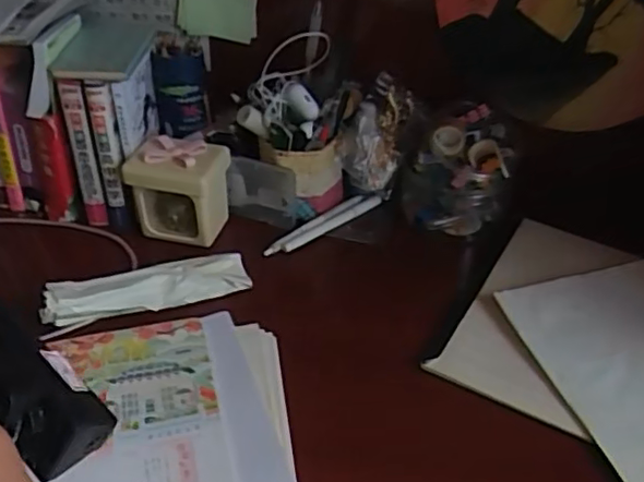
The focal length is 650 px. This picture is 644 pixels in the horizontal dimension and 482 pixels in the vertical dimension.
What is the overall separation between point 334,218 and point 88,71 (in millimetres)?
284

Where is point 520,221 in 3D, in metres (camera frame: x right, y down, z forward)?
(0.214, -0.021, 0.702)

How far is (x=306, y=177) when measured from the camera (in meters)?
0.689

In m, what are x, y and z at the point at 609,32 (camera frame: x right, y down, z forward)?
(0.301, -0.218, 0.680)

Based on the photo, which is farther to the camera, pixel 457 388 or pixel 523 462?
pixel 457 388

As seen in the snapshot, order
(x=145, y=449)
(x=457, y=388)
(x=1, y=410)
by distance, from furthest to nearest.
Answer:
(x=457, y=388), (x=145, y=449), (x=1, y=410)

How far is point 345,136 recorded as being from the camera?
699 millimetres

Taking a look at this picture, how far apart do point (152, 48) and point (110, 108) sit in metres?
0.101

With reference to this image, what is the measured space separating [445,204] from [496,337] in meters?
0.156

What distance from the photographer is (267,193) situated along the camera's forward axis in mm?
689

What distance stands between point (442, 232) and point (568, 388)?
21.9 cm

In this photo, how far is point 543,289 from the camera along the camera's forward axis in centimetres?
61.6

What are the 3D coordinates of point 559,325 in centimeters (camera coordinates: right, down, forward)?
(21.2, 7.6, 58.2)

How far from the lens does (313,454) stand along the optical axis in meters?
0.492

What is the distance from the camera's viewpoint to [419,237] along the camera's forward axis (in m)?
0.690

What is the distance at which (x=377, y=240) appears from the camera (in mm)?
690

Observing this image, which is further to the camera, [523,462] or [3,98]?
[3,98]

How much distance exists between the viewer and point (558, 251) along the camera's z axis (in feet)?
2.170

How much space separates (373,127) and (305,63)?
100mm

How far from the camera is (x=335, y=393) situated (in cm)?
52.9

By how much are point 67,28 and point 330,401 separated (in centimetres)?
45.0

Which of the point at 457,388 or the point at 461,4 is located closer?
the point at 457,388

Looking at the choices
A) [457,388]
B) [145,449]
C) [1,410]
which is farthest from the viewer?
[457,388]
